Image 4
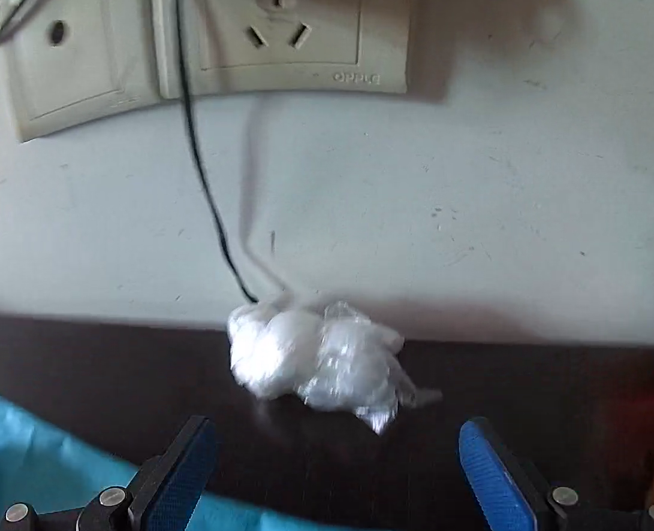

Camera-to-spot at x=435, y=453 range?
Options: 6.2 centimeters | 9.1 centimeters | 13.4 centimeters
13.4 centimeters
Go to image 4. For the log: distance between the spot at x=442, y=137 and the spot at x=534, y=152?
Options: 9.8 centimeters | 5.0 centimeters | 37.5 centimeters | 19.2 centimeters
5.0 centimeters
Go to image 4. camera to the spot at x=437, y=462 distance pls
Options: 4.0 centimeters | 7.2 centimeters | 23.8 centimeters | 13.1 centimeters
13.1 centimeters
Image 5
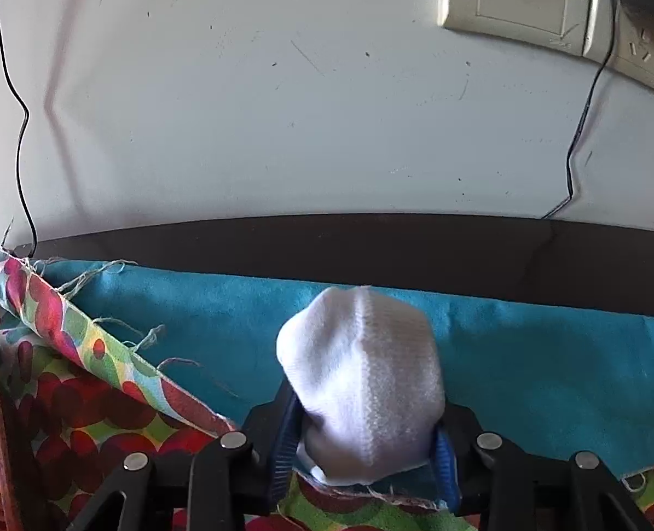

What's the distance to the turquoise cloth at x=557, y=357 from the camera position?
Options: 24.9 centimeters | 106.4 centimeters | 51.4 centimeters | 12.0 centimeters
12.0 centimeters
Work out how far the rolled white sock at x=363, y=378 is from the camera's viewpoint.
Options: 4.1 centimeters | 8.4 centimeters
8.4 centimeters
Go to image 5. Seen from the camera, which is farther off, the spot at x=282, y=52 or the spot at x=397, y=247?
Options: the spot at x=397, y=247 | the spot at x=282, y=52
the spot at x=397, y=247
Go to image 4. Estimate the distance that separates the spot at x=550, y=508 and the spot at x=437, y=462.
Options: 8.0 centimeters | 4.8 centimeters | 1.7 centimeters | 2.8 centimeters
8.0 centimeters
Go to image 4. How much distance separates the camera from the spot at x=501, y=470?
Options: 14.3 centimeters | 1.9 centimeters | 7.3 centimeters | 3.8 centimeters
7.3 centimeters
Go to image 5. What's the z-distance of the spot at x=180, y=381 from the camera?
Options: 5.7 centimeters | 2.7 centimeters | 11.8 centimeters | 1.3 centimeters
11.8 centimeters
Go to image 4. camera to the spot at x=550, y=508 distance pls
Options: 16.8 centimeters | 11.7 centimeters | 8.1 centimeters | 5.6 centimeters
5.6 centimeters
